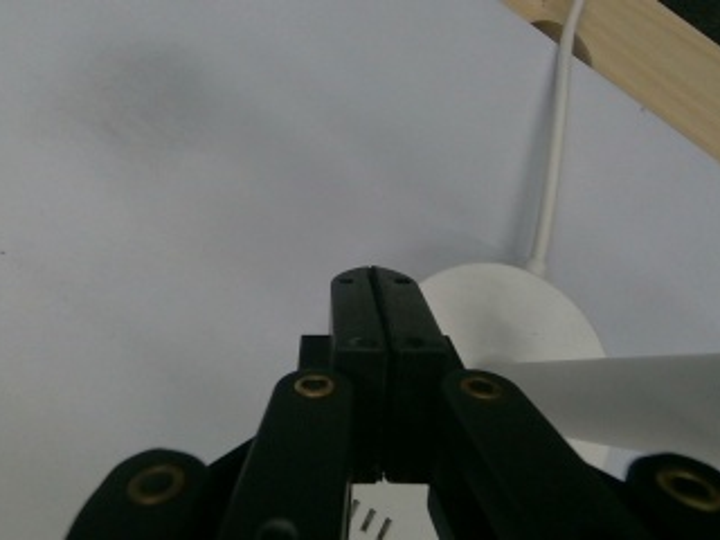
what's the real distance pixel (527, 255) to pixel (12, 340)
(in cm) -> 22.2 cm.
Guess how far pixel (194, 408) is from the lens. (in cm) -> 18.7 cm.
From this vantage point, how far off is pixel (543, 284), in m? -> 0.205 m.
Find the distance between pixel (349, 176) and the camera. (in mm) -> 223 mm.
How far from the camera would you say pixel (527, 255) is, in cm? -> 23.6 cm.
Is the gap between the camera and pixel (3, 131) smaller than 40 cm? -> Yes.
